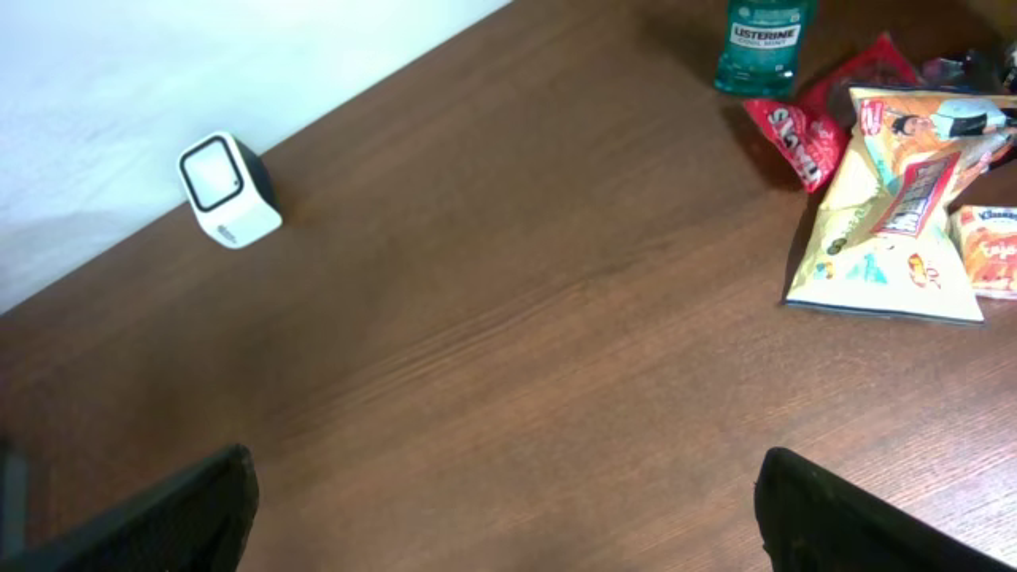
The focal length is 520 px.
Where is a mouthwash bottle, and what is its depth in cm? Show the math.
Location: (754, 69)
Edges: (726, 38), (798, 51)
Size in pixels = √((798 − 726)² + (51 − 38)²) = 73 px
True size ≈ 6.6 cm
Distance from the camera = focal length × true size / size in pixels = 520 × 6.6 / 73 = 47.0 cm
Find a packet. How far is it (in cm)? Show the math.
Location: (803, 127)
Edges: (779, 147), (900, 54)
Size in pixels = √((900 − 779)² + (147 − 54)²) = 153 px
True size ≈ 14.0 cm
Distance from the camera = focal length × true size / size in pixels = 520 × 14.0 / 153 = 47.6 cm
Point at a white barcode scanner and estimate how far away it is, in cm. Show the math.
Location: (224, 175)
Edges: (203, 140), (254, 241)
Size in pixels = √((254 − 203)² + (241 − 140)²) = 113 px
True size ≈ 14.0 cm
Distance from the camera = focal length × true size / size in pixels = 520 × 14.0 / 113 = 64.4 cm
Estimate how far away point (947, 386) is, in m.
0.42
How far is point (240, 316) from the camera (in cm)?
66.3
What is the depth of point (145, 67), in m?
0.60
